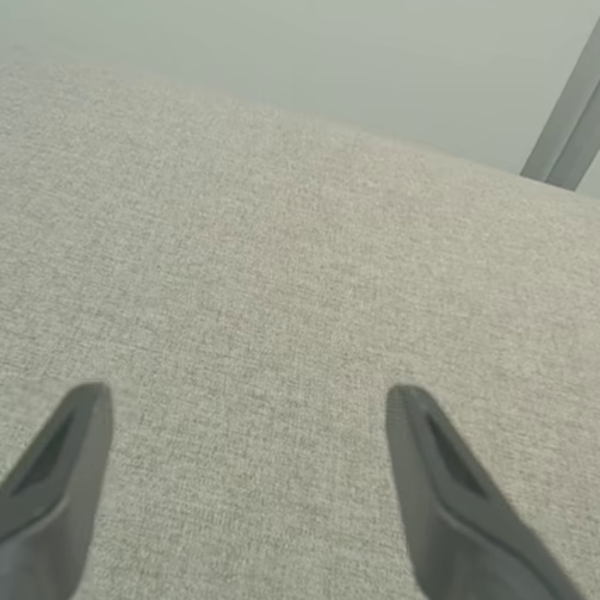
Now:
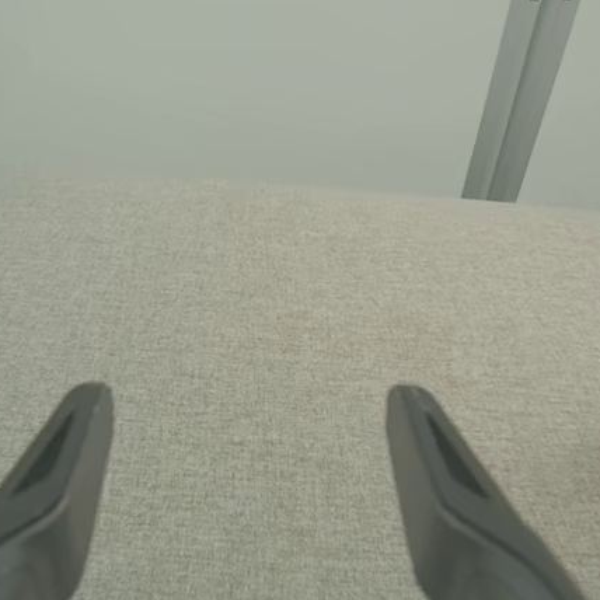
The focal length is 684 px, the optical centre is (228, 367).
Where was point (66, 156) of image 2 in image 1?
[115, 54]
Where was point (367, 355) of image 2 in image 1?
[413, 327]
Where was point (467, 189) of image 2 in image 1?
[530, 165]
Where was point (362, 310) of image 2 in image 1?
[415, 276]
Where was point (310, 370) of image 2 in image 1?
[350, 331]
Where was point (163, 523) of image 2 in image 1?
[163, 471]
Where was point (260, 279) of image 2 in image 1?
[309, 221]
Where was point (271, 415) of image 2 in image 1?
[300, 373]
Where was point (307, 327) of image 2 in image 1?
[353, 283]
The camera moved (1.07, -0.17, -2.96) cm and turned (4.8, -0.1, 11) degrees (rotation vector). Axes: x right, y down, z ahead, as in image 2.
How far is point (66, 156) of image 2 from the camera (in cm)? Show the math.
Match in image 1: (115, 54)
Lens distortion: small
Without the rotation = (115, 54) rotated by (-4.8, 0.1, -11) degrees = (69, 147)
Parallax in y = 147 - 156 = -9 px, too small to triangulate
Depth by eye ≈ 80.4 cm
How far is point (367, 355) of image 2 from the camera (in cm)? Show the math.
Match in image 1: (413, 327)
Lens distortion: small
Without the rotation = (413, 327) rotated by (-4.8, 0.1, -11) degrees = (408, 349)
Parallax in x = 408 - 367 = 41 px
Pixels from centre = 408 - 228 = 180 px
Depth = (focal length · move right - pixels from centre · move ahead) / parallax = (684 · 1.07 - 180 · (-2.96)) / 41 = (731.88 - (-532.8)) / 41 = 1264.68 / 41 = 30.8 cm
